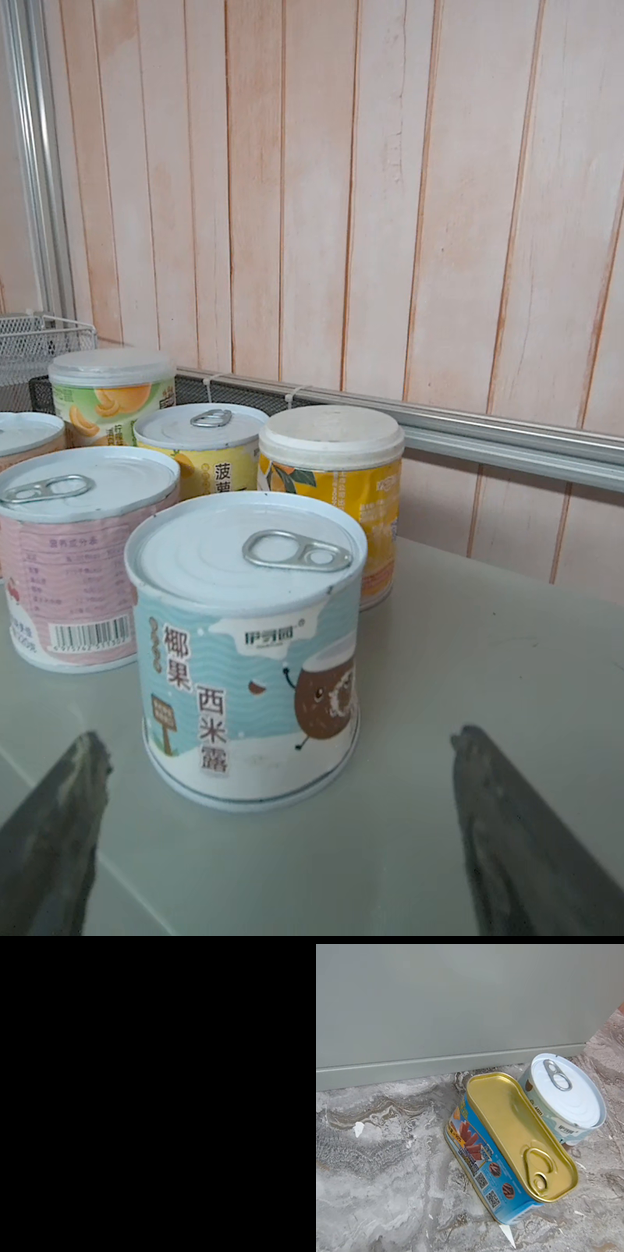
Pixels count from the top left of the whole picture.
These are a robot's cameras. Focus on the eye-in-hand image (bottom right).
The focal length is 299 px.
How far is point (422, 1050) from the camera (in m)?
0.245
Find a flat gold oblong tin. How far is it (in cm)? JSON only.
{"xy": [520, 1136], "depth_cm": 21.5}
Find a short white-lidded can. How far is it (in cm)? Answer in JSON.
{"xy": [566, 1094], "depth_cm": 24.7}
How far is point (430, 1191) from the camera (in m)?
0.216
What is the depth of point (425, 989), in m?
0.195
